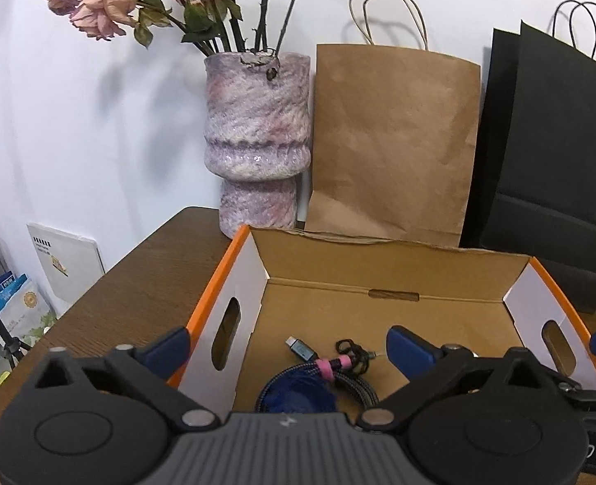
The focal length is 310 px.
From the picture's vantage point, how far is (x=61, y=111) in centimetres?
50.7

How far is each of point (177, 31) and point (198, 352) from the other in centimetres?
47.7

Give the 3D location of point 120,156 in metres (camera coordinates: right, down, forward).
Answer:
(-0.358, -0.177, 0.530)

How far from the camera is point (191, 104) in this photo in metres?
0.443

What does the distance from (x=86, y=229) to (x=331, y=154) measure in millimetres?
667

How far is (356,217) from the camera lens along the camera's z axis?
0.391m

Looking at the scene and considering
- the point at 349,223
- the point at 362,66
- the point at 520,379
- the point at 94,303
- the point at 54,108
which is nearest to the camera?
the point at 520,379

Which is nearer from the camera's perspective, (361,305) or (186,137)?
(361,305)

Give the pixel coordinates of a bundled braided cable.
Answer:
[332,368]

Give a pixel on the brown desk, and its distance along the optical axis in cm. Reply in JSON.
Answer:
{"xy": [135, 282], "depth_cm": 32.3}

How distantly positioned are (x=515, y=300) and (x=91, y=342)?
0.463 m

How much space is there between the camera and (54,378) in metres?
0.065

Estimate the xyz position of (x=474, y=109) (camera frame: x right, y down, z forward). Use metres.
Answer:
(0.211, -0.160, 0.297)

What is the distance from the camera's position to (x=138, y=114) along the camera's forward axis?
47.3cm

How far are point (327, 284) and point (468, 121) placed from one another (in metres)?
0.256

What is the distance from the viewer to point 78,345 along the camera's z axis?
0.232 meters

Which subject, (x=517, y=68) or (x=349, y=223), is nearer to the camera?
(x=517, y=68)

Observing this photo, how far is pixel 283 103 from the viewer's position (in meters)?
0.309

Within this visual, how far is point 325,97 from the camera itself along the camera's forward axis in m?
0.351
